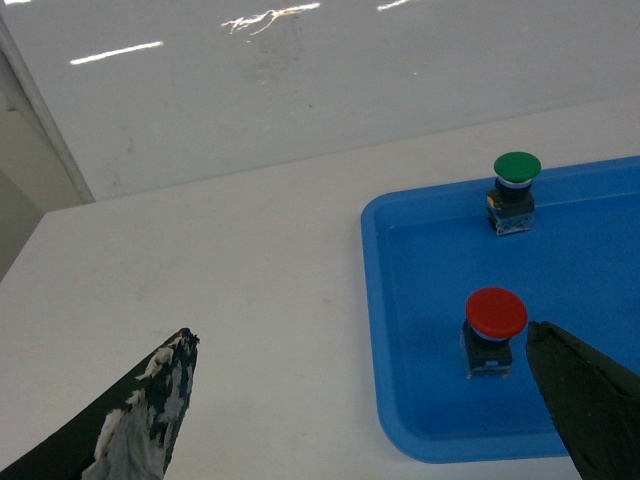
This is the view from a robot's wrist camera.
Prompt: How far in the gripper's pointing direction does the green button located at (516, 189) lie beyond the fingertips?
1) 13.7 cm
2) 25.3 cm
Response: 2)

Prompt: Please say whether the green button located at (516, 189) lies to the right of the robot's hand.
1) Yes
2) No
Response: 1)

Prompt: Am I, at my fingertips, closer than 10 cm to the red button located at (496, 328)?
1) Yes
2) No
Response: 2)

